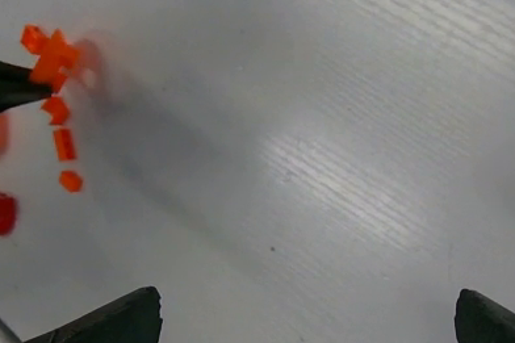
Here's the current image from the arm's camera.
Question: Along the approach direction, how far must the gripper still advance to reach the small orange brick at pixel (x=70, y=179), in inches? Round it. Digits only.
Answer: 8

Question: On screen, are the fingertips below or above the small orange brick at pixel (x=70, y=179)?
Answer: below

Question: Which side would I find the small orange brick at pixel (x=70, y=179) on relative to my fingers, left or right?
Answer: left

